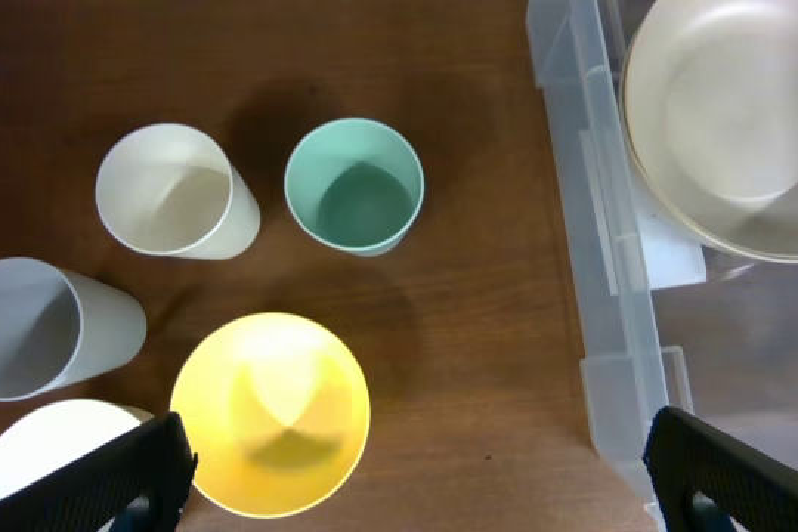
<question>Measuring sideways from the white cup near <178, 207>, which edge of the frame, left or right, could a ruler reach only in the longest distance?</question>
<answer>right</answer>
<question>With the origin at the white cup near <178, 207> and x increasing to the right in the image, is the mint cup near <355, 169>'s x coordinate positive or negative?</question>
<answer>positive</answer>
